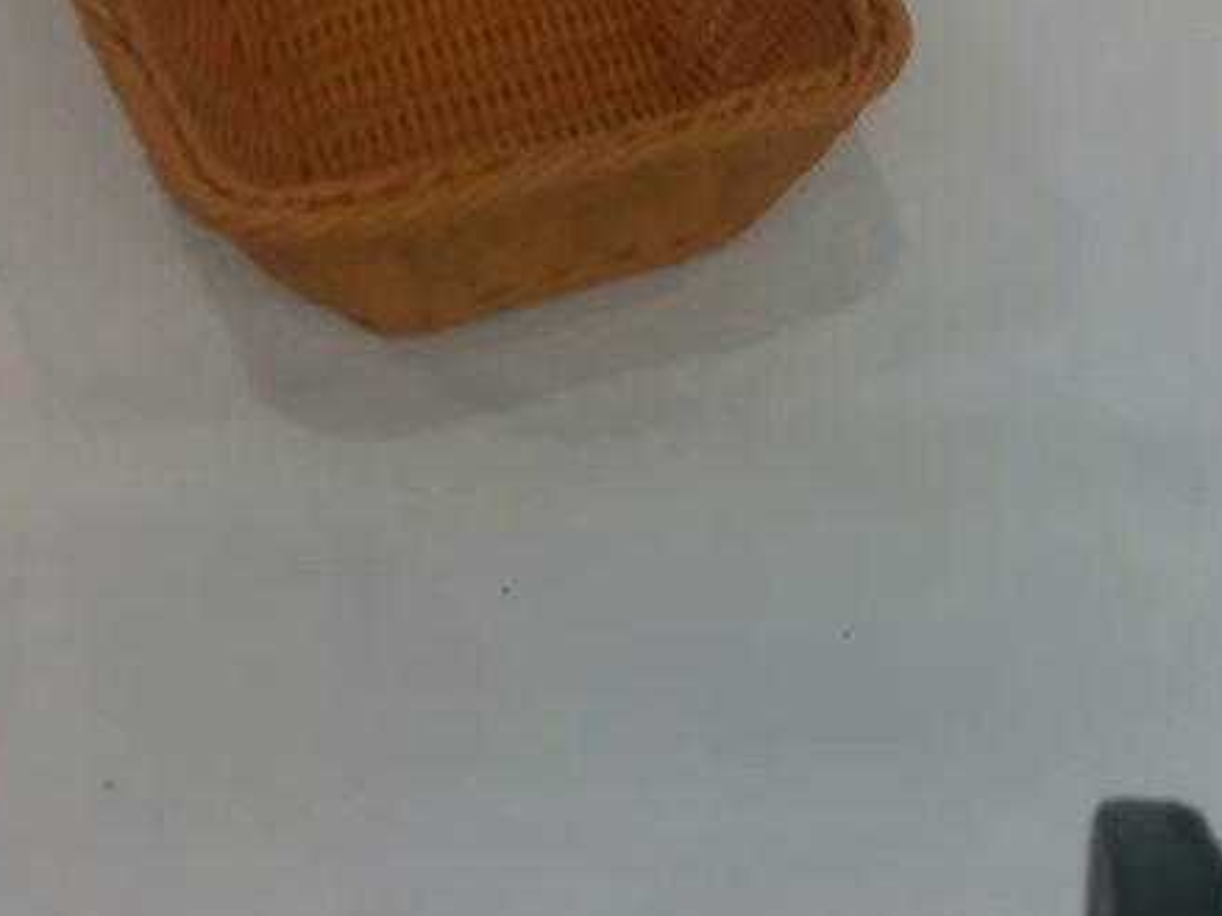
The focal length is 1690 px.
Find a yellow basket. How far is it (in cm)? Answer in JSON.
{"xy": [449, 57], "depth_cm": 55.5}
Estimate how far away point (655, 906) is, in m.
0.424
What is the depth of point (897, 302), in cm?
52.5
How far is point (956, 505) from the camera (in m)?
0.489
